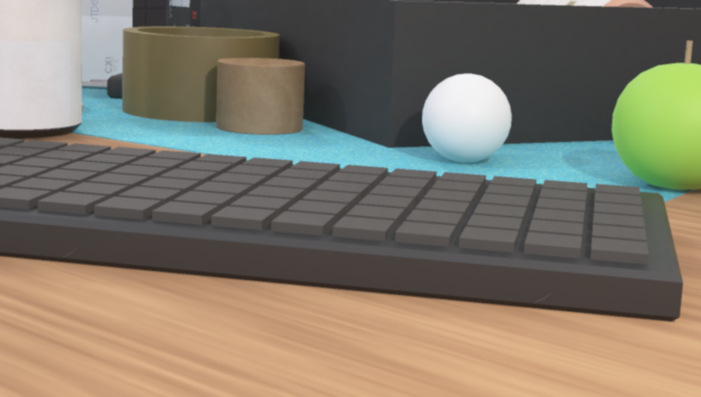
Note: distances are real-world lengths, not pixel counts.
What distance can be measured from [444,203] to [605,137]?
306 mm

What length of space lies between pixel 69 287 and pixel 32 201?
48 mm

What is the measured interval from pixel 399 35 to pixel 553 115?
0.11m

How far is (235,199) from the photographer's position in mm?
405

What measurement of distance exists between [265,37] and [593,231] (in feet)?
1.21

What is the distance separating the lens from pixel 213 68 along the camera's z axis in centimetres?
68.7

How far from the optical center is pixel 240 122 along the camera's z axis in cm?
65.4

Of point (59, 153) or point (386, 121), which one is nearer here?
point (59, 153)

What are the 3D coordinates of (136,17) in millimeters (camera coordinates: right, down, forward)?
(-248, -210, 1412)

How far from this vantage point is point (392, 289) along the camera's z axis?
0.35 metres

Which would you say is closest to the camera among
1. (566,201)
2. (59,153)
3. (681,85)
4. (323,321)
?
(323,321)

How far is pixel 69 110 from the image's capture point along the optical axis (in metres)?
0.62

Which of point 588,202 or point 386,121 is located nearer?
point 588,202

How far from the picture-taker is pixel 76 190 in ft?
1.31

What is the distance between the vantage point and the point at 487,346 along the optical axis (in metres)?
0.31

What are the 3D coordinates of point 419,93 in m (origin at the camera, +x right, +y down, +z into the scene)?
(0.036, -0.054, 0.629)

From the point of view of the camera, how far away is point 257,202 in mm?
394
